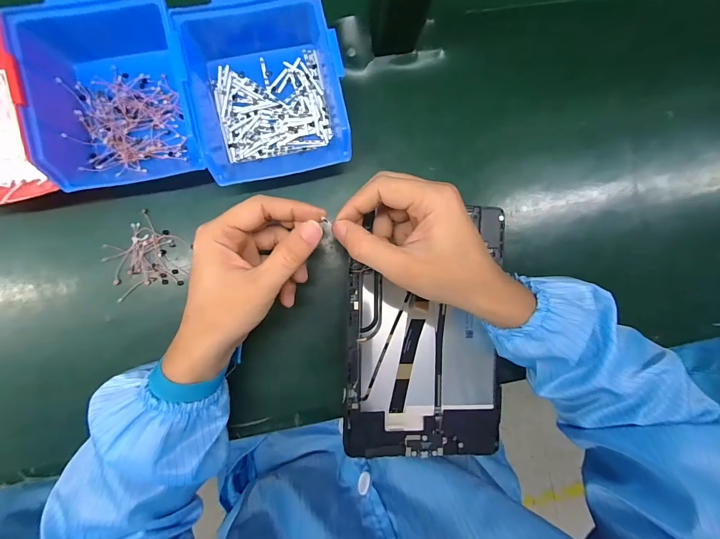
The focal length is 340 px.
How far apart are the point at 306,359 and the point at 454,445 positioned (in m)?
0.166

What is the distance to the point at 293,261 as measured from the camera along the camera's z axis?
23.3cm

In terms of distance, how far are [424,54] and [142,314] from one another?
1.260 ft

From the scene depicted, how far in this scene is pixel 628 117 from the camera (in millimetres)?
370

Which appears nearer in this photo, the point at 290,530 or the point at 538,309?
the point at 538,309

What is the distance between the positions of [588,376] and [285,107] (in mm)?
363

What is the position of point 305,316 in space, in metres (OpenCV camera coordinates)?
(-0.055, 0.048, 0.344)

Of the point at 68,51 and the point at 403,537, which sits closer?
the point at 403,537

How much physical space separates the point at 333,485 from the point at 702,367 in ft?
2.232

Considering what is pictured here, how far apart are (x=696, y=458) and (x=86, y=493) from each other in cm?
45.4

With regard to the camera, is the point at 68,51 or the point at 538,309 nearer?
the point at 538,309

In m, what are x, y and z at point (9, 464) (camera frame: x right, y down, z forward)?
(-0.331, 0.184, 0.320)

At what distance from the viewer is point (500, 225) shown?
33.0 cm

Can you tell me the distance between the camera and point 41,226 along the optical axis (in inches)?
12.49

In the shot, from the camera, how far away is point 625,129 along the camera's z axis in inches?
14.59

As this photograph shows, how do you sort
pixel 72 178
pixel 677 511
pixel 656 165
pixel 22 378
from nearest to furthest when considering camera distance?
pixel 677 511 < pixel 72 178 < pixel 22 378 < pixel 656 165

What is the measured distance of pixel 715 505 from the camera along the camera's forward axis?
216 mm

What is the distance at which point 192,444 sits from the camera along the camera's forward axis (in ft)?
0.902

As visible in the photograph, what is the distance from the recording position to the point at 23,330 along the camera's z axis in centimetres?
31.9

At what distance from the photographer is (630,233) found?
1.232 ft

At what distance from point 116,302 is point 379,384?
0.265 m

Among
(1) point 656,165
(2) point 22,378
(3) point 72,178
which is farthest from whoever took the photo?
(1) point 656,165

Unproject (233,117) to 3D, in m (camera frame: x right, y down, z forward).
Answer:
(-0.122, -0.147, 0.328)
